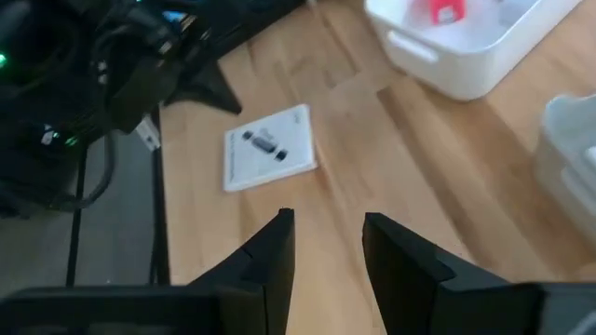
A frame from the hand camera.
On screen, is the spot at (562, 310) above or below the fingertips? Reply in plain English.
In the camera image, the spot at (562, 310) is below the fingertips.
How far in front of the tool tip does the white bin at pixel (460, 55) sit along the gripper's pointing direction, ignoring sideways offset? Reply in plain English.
Along the tool axis, the white bin at pixel (460, 55) sits beyond the tool tip by 15.9 cm.
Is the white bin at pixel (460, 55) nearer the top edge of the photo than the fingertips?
Yes.
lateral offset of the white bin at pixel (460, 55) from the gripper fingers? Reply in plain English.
The lateral shift required before the jaws line up with the white bin at pixel (460, 55) is 11.5 cm to the right.
